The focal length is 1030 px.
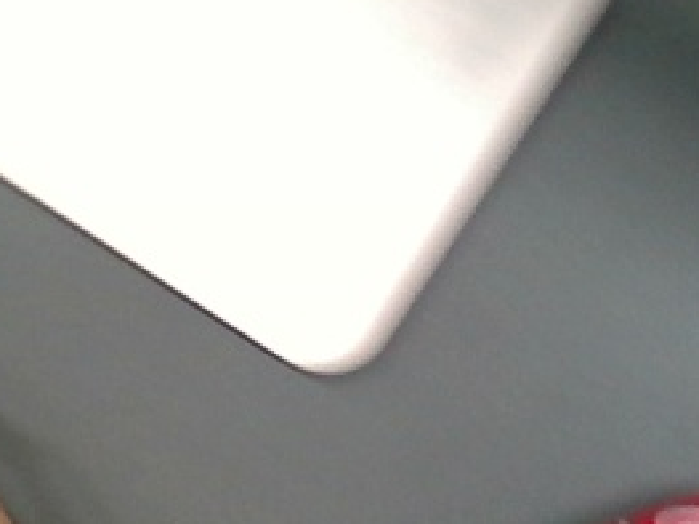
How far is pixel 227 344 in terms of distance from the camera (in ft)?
1.788

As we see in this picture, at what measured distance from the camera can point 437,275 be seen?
0.546m

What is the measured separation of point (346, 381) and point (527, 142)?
157 mm

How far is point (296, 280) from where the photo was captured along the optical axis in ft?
1.792

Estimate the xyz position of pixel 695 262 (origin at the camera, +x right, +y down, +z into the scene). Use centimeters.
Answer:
(17.8, 0.1, 54.5)

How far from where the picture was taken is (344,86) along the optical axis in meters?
0.555

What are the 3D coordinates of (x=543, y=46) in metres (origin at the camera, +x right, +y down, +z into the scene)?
(0.100, -0.111, 0.555)

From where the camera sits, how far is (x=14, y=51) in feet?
1.835

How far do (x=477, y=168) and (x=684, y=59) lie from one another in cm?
12.0

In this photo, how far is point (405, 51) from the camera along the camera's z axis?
55.6cm

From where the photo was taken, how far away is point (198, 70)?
21.93 inches

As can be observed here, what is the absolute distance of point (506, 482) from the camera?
1.758ft

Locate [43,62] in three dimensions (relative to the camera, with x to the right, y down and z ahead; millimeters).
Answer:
(-167, -108, 558)

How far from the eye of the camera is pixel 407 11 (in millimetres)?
558

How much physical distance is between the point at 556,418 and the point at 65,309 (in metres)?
0.268

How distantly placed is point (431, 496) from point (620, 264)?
0.510 feet

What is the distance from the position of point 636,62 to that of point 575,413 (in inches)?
7.30

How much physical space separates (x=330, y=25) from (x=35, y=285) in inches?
8.33
